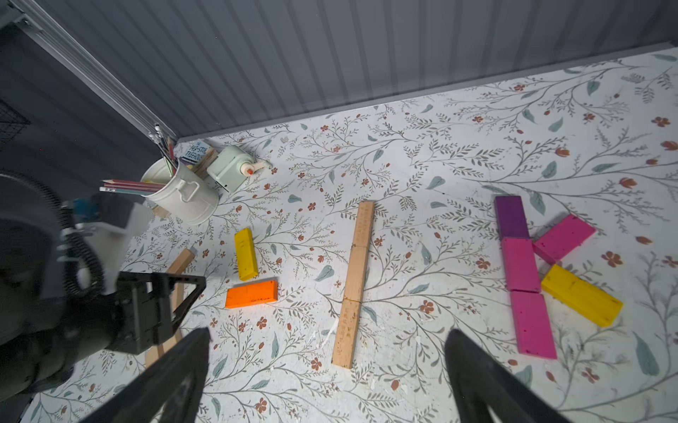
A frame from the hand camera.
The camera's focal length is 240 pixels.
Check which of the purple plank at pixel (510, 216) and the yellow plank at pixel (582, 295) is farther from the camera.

the purple plank

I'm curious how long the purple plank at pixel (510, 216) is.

5.7 cm

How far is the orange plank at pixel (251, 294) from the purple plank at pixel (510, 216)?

39.7 cm

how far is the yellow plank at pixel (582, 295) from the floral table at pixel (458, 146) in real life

24.8 cm

